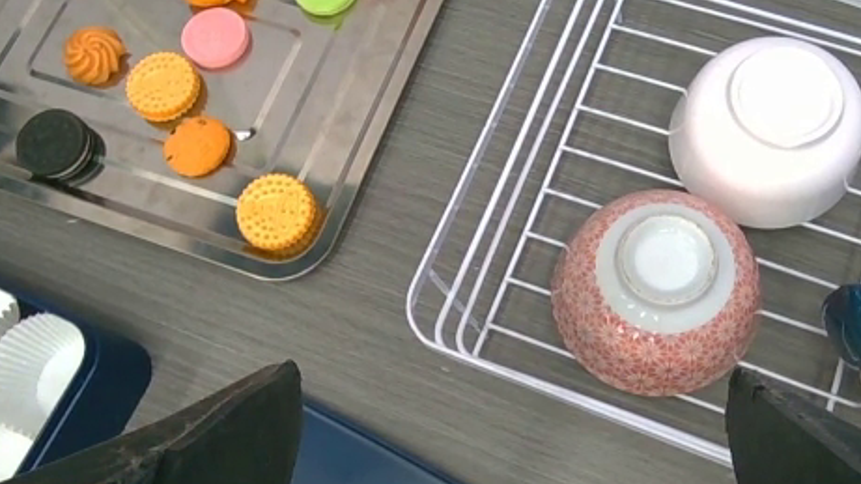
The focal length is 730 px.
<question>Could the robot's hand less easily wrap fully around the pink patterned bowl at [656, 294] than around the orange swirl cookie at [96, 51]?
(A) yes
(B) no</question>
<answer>(A)</answer>
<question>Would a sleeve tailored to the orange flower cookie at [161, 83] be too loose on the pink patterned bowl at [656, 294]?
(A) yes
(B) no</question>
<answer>(B)</answer>
